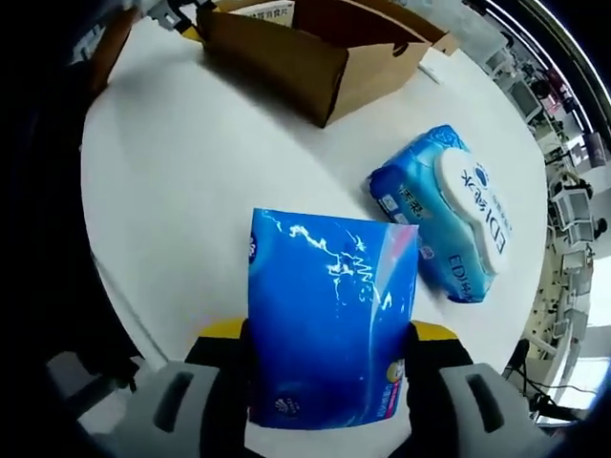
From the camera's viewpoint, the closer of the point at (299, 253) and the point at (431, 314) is the point at (299, 253).
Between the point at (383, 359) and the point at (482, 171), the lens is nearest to the point at (383, 359).
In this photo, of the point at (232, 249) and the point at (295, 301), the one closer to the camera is the point at (295, 301).
